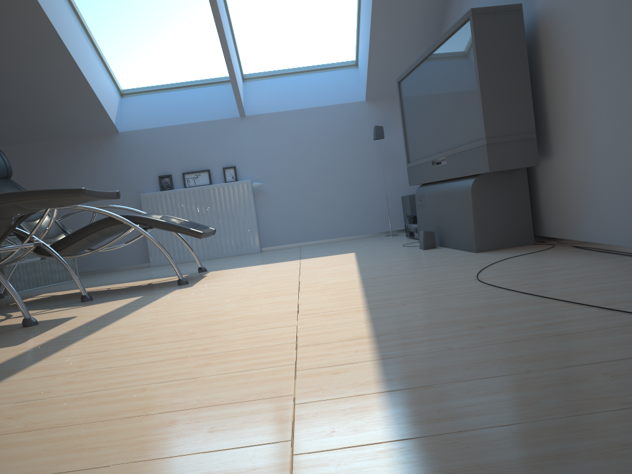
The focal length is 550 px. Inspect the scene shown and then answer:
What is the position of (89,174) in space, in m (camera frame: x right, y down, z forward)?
(-2.48, -0.68, 5.99)

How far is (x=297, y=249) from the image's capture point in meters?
5.72

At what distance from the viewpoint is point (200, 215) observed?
592 cm

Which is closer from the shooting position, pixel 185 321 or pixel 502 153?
pixel 185 321

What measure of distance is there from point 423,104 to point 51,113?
3.76 metres

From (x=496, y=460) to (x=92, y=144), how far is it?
5.95 metres

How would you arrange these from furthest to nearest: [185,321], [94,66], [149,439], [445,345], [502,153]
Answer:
[94,66] → [502,153] → [185,321] → [445,345] → [149,439]

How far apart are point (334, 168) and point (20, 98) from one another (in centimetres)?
321

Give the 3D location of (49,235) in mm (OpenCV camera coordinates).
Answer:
(-2075, -12, 4264)

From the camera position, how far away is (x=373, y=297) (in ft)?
7.90

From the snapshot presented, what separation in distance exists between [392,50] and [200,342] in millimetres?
4226

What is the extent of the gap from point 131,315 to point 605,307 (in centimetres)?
215

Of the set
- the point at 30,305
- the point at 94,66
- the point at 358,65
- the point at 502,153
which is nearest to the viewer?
the point at 502,153

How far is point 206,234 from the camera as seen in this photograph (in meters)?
4.11

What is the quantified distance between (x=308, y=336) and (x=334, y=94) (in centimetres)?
466

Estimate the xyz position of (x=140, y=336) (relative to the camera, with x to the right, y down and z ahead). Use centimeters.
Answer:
(-71, 40, 222)

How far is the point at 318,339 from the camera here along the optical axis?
69.8 inches

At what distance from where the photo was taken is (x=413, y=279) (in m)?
2.76

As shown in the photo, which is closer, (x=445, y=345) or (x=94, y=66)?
(x=445, y=345)

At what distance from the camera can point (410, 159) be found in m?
4.80

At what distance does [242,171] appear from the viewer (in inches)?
237

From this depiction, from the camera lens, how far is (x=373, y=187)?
6.08 m
